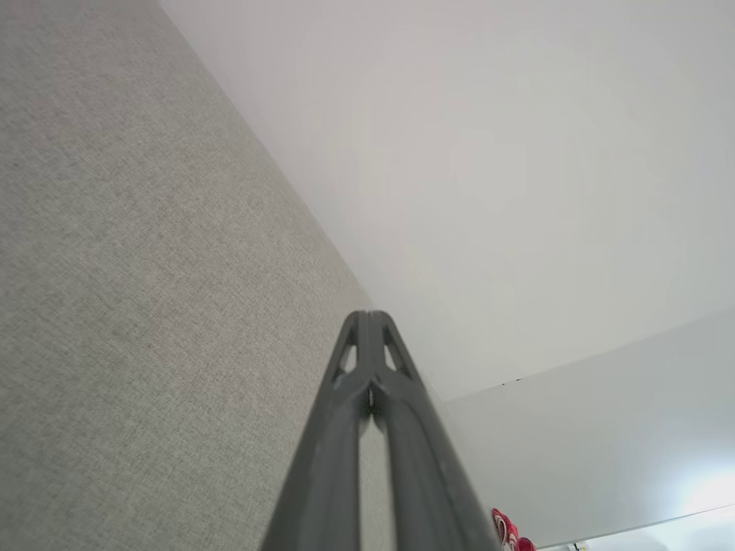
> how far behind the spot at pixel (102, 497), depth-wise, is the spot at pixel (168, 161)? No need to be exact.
11 cm more distance.
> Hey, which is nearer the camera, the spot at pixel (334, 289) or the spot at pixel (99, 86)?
The nearer one is the spot at pixel (99, 86).
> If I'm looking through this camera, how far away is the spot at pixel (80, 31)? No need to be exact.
Estimated at 24 cm.
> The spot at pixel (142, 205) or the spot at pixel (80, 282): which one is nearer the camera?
The spot at pixel (80, 282) is closest.
